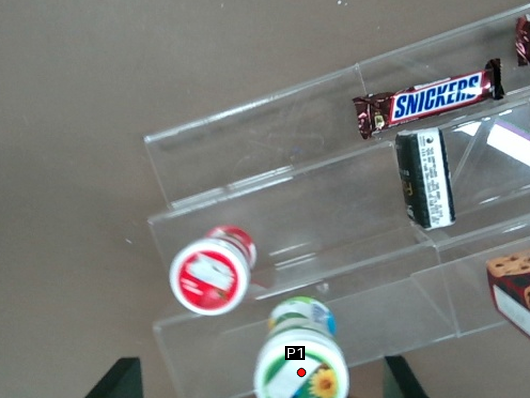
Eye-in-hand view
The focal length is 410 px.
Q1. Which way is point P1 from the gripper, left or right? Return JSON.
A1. {"answer": "right"}

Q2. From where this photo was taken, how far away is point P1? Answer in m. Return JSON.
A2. {"answer_m": 0.24}

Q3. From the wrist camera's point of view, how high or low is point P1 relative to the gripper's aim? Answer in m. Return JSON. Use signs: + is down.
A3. {"down_m": 0.05}

